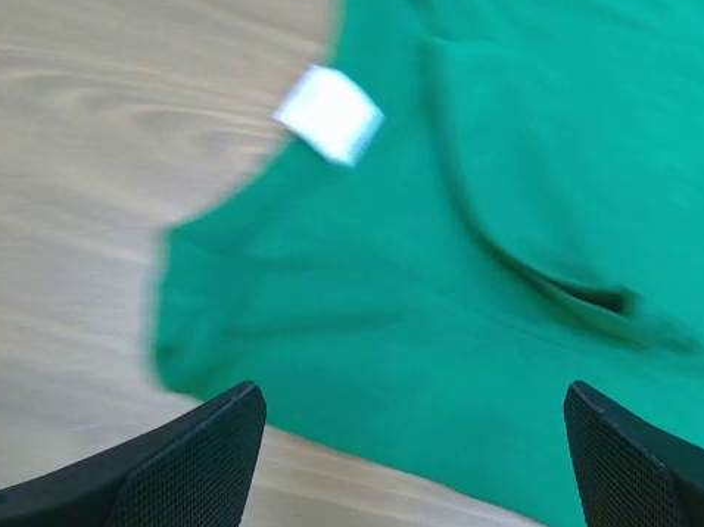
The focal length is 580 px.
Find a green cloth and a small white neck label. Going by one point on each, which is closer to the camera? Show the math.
Green cloth: at (626, 184), depth ≈ 28.1 cm
Small white neck label: at (329, 111), depth ≈ 25.1 cm
Comparison: 25.1 < 28.1
Closer to the camera: small white neck label
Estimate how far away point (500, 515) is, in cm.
25.3
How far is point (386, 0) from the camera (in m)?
0.264
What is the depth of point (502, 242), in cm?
26.3
